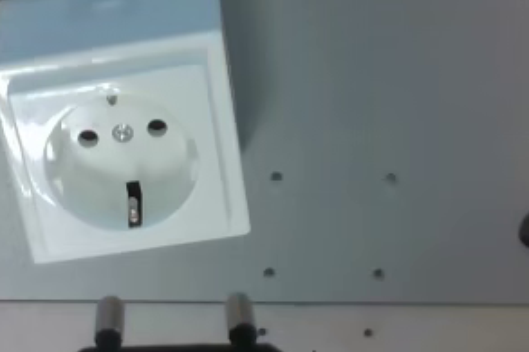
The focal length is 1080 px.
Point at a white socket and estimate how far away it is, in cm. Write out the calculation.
Pixel: (107, 78)
Edges: (3, 133), (232, 100)
Span in pixels = √((232 − 3)² + (133 − 100)²) = 231 px
Physical span ≈ 5.9 cm
Distance = focal length × physical span / span in pixels = 1080 × 5.9 / 231 = 27.6 cm
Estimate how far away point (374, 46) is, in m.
0.321
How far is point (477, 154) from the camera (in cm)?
33.9
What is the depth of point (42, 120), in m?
0.276
